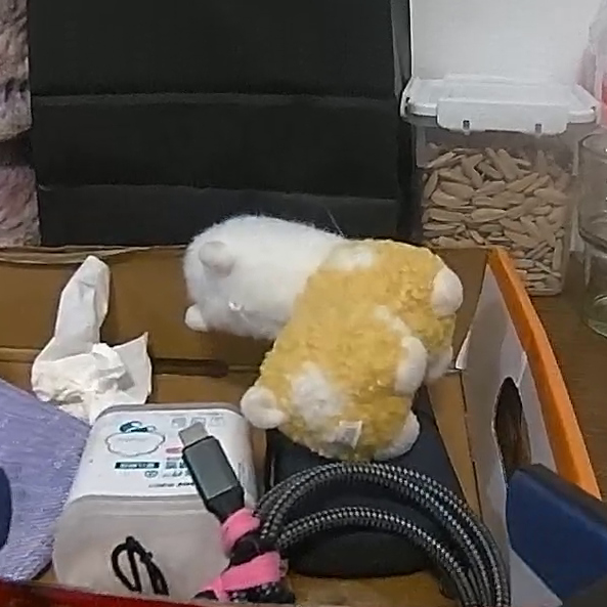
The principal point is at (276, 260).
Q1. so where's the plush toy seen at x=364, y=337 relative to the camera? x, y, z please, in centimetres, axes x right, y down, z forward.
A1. (3.4, 1.7, 25.6)

